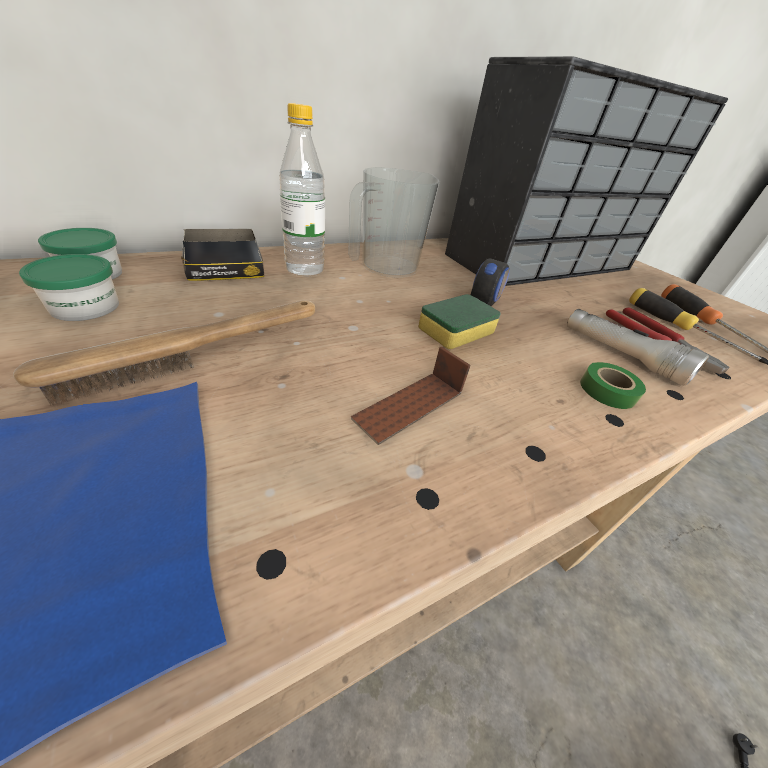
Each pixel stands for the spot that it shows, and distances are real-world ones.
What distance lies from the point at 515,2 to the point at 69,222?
2.609ft

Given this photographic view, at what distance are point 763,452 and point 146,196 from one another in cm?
256.7

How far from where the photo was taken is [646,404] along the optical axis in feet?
1.312

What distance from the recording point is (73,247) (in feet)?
1.408

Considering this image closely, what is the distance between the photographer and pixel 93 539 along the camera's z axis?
21.8 cm

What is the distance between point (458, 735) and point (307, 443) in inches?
37.37

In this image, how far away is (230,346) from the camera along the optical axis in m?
0.394

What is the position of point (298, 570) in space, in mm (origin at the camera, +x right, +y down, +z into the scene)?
(-55, 119, 222)

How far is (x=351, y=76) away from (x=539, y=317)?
0.481 meters

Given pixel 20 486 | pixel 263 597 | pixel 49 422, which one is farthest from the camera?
pixel 49 422

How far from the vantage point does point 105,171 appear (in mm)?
486

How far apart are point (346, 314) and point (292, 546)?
0.322 meters

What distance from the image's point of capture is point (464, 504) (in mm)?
272

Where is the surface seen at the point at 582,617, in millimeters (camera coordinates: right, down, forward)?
(589, 693, 1031)

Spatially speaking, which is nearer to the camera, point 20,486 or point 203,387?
point 20,486

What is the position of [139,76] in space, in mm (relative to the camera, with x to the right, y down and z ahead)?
(-315, -396, 447)

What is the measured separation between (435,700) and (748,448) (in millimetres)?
1917

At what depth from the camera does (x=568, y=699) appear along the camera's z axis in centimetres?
88.1

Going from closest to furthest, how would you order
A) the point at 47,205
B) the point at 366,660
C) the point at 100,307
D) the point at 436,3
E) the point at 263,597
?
the point at 263,597 → the point at 100,307 → the point at 47,205 → the point at 436,3 → the point at 366,660

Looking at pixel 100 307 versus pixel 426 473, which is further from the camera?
pixel 100 307

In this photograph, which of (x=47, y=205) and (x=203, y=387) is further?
(x=47, y=205)

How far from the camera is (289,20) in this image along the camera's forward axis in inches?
18.79

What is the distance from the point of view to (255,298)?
48.6 cm
